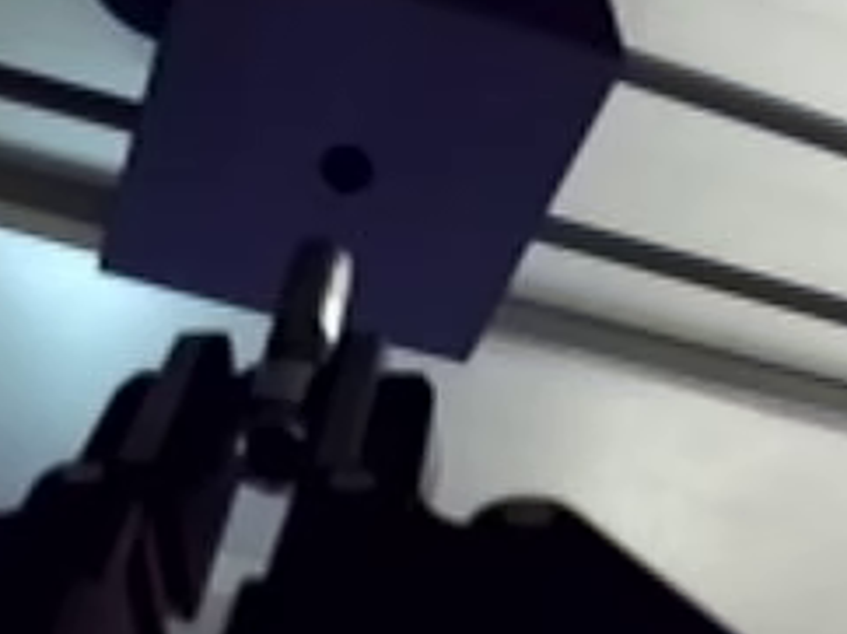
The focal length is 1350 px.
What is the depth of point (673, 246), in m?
0.340
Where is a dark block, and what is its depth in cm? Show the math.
Pixel: (393, 50)
Edge pixels: (170, 23), (579, 144)
Apparent span = sqrt((579 - 170)**2 + (144 - 23)**2) = 427 px
Real span ~ 7.3 cm
Distance = focal length * real span / apparent span = 1350 * 7.3 / 427 = 23.1 cm
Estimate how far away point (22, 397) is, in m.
0.342
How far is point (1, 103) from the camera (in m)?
0.297
